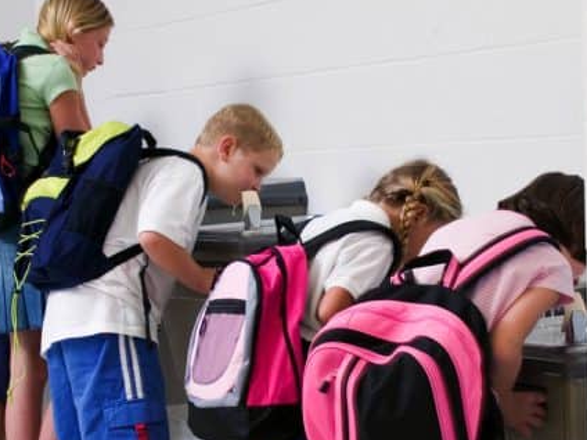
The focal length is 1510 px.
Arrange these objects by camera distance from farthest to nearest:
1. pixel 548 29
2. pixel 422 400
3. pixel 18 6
1. pixel 18 6
2. pixel 548 29
3. pixel 422 400

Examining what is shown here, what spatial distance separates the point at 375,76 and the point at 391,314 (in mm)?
1425

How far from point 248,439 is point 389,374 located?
482mm

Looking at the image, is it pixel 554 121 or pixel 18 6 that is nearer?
pixel 554 121

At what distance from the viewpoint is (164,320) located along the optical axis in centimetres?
445

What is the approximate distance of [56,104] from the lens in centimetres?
404

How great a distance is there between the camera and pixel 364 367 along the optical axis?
7.94 feet

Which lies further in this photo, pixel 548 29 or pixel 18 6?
pixel 18 6

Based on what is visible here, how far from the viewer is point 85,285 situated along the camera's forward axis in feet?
11.1

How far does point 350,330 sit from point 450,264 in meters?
0.21

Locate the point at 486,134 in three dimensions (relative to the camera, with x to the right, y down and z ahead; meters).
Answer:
(0.44, -0.19, 3.47)

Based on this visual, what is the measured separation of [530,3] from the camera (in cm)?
335

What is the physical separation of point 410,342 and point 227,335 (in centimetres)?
50

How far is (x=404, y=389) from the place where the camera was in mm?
2378

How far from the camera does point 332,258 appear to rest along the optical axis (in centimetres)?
281

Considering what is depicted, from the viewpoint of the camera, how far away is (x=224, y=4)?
436cm

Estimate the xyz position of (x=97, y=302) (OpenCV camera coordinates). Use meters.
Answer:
(-0.44, 0.18, 3.37)

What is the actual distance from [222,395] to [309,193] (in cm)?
136

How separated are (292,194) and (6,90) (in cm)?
81

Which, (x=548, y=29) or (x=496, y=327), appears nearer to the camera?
(x=496, y=327)

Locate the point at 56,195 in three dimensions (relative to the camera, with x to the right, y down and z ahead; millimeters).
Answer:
(-551, -56, 3505)

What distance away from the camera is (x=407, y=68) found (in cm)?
370

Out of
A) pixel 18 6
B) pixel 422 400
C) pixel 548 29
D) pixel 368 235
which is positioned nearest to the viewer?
pixel 422 400
